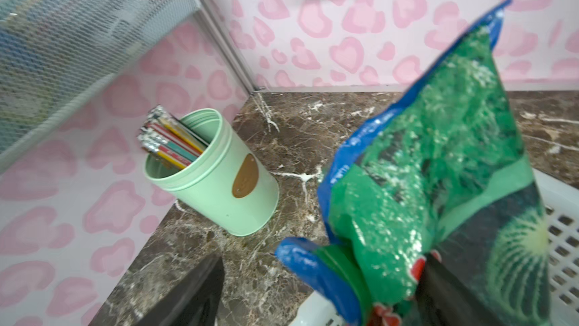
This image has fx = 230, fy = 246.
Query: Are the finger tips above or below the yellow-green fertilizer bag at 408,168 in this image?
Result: In the image, the finger tips are below the yellow-green fertilizer bag at 408,168.
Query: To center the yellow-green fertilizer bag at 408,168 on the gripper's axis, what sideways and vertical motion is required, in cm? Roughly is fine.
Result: In the tool frame, pointing the fingers straight at the yellow-green fertilizer bag at 408,168 calls for a shift of 3 cm right and 4 cm up.
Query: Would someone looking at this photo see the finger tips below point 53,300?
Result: No.
